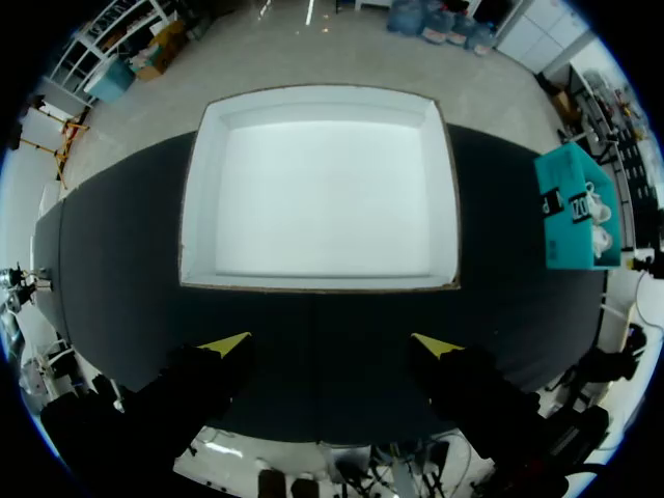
What is the depth value of the surface at column 317, row 399?
approx. 34.8 cm

i need the depth for the surface at column 396, row 200
approx. 35.0 cm

Estimate the real-world distance between the surface at column 342, row 111 and the white box located at column 319, row 186.
approx. 14.6 cm

Along the viewing direction, how far away is the white box located at column 319, row 186?
approx. 34.9 cm

How far do you reckon the surface at column 396, row 200 is from the surface at column 317, row 399?
approx. 38.9 cm

How far away from the viewer does the surface at column 183, row 323 sit?
approx. 34.8 cm

